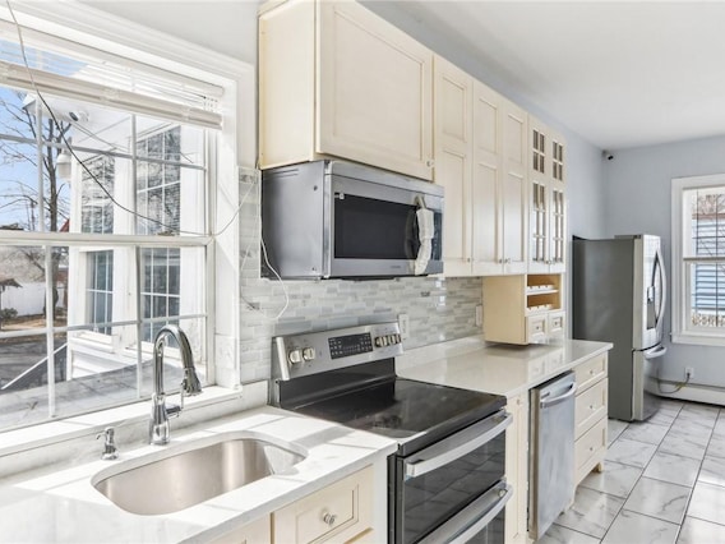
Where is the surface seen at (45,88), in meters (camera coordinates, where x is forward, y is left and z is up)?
(1.32, 0.85, 0.49)

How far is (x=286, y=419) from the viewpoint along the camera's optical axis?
5.45 feet

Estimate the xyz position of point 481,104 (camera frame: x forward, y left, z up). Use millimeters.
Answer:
(2435, -588, 827)

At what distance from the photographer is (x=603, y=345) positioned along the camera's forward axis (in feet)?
10.5

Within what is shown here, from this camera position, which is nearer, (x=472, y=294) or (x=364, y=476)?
(x=364, y=476)

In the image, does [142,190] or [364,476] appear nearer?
[364,476]

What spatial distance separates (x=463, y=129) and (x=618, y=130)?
3060mm

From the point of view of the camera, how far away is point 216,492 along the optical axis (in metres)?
1.49

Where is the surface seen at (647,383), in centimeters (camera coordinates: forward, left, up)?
(442, -256, -100)

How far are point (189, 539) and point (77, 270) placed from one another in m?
0.93

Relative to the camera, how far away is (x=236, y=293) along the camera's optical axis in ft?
5.68

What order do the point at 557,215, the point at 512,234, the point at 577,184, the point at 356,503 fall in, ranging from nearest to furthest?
the point at 356,503 → the point at 512,234 → the point at 557,215 → the point at 577,184

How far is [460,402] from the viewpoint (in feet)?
6.19

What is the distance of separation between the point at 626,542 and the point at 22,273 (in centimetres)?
284

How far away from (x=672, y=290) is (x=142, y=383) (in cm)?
521

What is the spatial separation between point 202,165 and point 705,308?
17.1ft

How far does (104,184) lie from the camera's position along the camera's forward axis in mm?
1557

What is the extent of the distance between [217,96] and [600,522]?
279 centimetres

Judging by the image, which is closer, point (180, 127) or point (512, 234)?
point (180, 127)

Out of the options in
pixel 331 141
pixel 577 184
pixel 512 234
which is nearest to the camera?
pixel 331 141

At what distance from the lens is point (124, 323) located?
5.17ft

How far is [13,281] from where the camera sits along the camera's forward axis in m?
1.37

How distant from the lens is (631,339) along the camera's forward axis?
4.38 m
